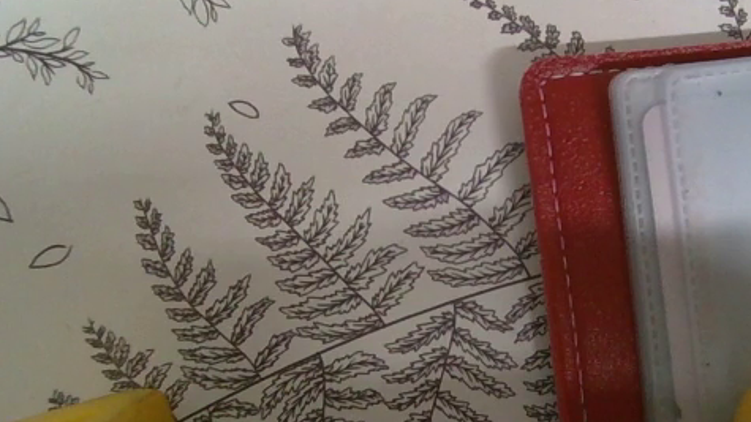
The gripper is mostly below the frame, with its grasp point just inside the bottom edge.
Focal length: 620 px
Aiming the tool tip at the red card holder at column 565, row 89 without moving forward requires 1 inch right and 2 inches up.
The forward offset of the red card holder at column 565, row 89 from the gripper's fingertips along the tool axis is 1 inch.
